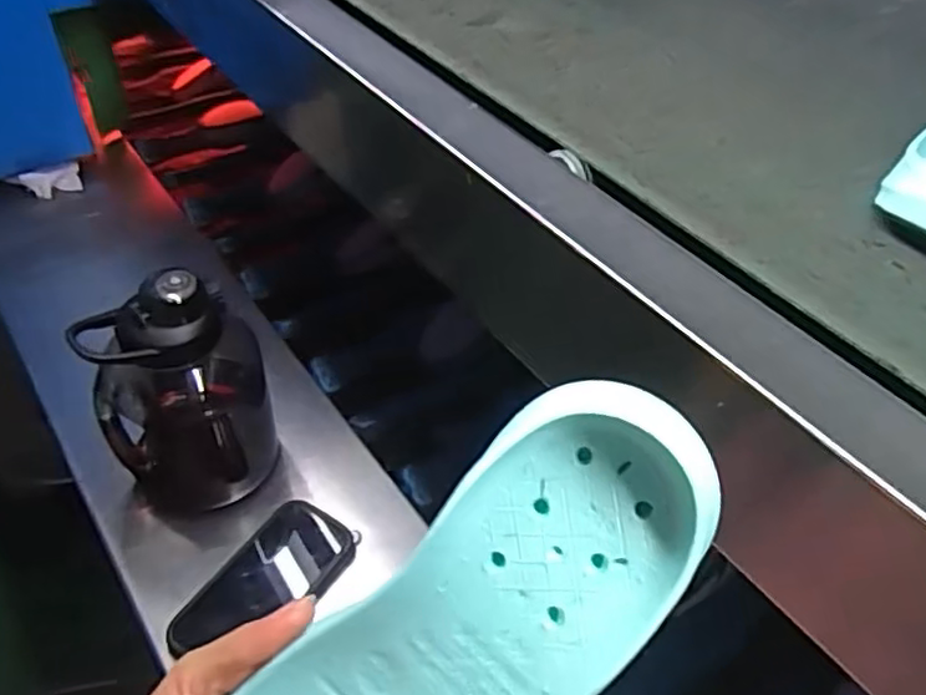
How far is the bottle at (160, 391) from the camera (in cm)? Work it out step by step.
Endpoints: (143, 280), (233, 506)
Real size: about 21.2 cm
Size in pixels = sqrt((233 - 143)^2 + (506 - 280)^2) = 243 px
Focal length: about 760 px
Distance from the camera = focal length * real size / size in pixels = 760 * 21.2 / 243 = 66.3 cm
